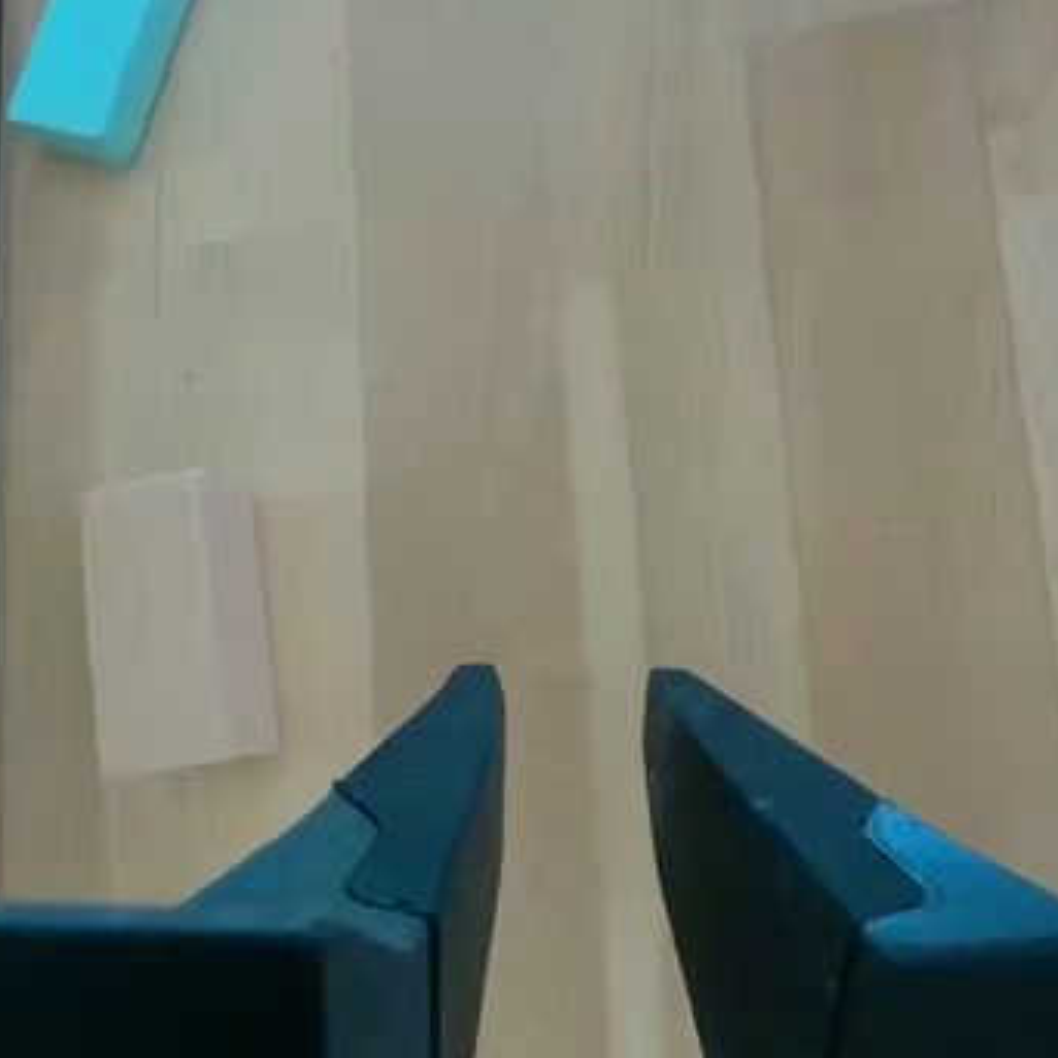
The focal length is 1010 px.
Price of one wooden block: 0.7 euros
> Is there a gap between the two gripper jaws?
Yes, they are open.
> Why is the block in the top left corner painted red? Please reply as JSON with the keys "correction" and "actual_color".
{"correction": "The block in the top left corner is not red.", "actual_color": "bright turquoise blue"}
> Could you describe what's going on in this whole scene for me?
A gripper with two dark, bluish jaws reaches in from the bottom of the view over a pale wooden surface. A plain light-coloured block lies on the left, and a bright turquoise block is partly visible in the top left corner. The jaws are open and hold nothing.
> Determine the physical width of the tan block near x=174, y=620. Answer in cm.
3.8
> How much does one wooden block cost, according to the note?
One wooden block costs 0.7 euros.
